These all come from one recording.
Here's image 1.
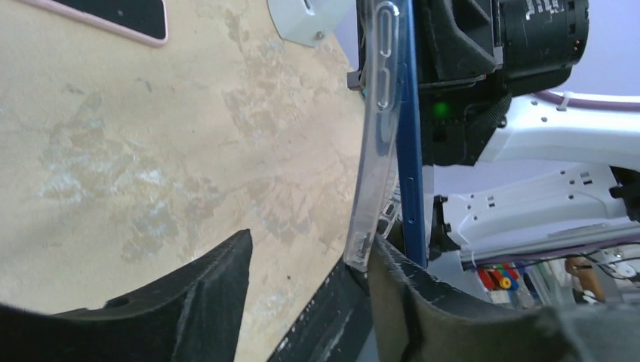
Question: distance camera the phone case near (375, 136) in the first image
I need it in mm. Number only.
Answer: 109

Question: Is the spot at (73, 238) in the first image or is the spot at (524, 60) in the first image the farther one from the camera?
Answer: spot at (73, 238) in the first image

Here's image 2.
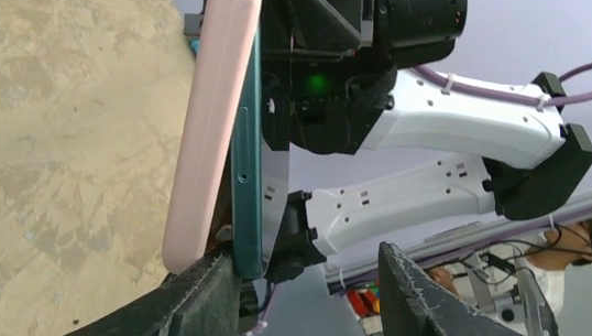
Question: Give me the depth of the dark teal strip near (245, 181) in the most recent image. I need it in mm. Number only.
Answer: 128

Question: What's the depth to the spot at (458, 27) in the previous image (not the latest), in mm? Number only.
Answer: 129

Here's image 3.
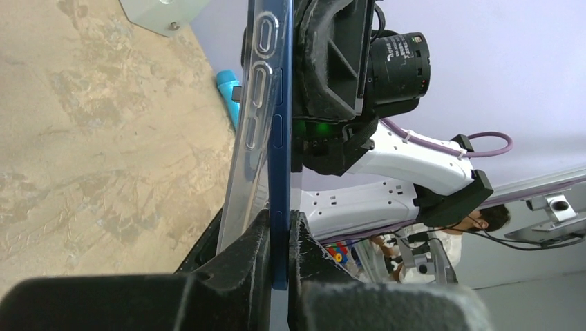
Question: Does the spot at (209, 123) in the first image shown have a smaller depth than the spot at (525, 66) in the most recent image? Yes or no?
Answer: yes

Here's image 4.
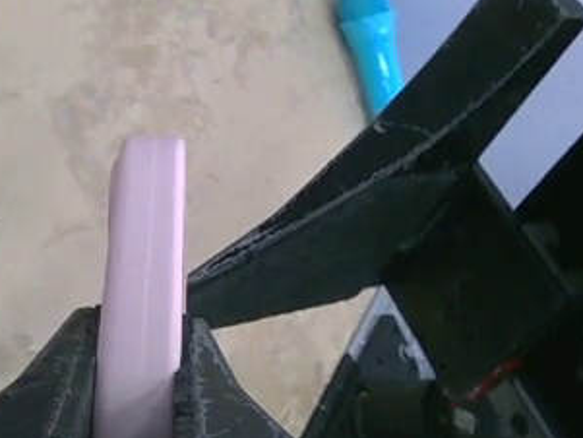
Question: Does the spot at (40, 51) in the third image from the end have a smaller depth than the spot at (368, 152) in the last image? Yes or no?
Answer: no

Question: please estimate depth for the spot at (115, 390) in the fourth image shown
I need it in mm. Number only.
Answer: 113

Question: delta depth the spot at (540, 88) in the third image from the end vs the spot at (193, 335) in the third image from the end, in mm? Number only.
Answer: 315

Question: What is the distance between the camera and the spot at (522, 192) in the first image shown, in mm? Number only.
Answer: 412

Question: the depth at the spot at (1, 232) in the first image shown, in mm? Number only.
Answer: 243

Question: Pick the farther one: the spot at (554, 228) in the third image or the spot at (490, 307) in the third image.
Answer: spot at (490, 307) in the third image

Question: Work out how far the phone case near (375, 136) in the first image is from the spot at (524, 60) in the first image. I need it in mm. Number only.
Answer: 174

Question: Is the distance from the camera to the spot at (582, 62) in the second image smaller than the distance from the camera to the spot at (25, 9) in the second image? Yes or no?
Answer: no

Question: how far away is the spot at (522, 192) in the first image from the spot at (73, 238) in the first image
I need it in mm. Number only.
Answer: 488

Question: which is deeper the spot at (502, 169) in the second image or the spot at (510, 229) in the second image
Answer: spot at (510, 229) in the second image

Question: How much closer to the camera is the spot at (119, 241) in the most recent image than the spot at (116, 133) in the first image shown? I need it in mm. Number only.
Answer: 196

